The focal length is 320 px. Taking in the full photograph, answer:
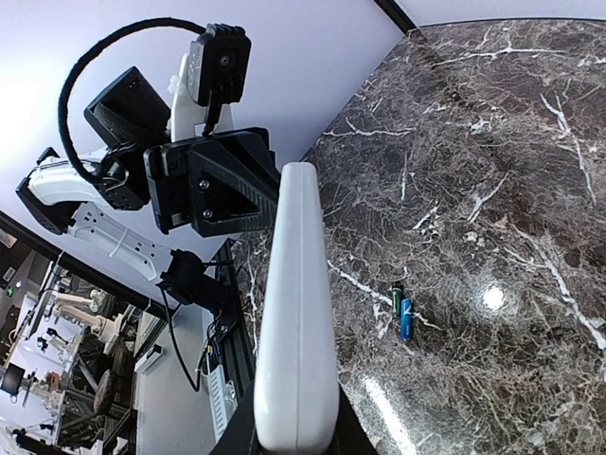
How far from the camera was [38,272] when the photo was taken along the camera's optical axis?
3778 millimetres

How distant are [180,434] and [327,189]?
0.540 m

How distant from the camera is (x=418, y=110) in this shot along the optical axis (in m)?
0.476

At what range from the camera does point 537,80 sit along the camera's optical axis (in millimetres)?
303

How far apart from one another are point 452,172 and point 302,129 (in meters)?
0.443

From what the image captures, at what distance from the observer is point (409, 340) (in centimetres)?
29.4

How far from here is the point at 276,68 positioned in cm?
67.3

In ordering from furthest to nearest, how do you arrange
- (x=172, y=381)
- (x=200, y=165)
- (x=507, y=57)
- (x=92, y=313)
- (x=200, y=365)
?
1. (x=92, y=313)
2. (x=172, y=381)
3. (x=200, y=365)
4. (x=507, y=57)
5. (x=200, y=165)

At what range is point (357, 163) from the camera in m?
0.539

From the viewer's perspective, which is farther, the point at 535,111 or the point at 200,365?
the point at 200,365

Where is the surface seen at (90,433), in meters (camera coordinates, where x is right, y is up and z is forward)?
(-2.088, -2.100, 2.413)

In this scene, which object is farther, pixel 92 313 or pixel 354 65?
pixel 92 313

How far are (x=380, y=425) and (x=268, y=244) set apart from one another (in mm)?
425

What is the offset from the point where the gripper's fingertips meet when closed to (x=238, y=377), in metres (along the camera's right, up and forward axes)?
(-0.090, -0.186, 0.383)

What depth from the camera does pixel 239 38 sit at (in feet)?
0.599

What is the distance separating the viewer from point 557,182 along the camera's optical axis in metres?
0.239

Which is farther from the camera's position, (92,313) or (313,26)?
(92,313)

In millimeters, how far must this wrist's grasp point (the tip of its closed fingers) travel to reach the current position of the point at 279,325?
37

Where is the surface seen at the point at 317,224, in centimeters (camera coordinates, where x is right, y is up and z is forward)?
(0.8, 0.1, 10.7)

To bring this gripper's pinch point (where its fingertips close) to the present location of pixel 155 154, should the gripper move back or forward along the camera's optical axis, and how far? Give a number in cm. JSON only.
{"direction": "forward", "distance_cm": 11.2}

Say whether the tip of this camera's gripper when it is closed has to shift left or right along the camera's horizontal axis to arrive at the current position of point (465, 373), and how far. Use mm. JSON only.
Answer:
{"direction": "right", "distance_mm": 145}

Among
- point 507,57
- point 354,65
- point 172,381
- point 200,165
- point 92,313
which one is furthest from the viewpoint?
point 92,313

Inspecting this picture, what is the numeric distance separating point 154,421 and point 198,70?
743 millimetres

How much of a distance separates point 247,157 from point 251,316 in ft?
1.280

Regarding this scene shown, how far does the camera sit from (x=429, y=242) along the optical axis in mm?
338

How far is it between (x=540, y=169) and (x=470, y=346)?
19.0 cm

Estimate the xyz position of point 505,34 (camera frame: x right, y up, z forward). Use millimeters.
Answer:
(340, 312, 382)
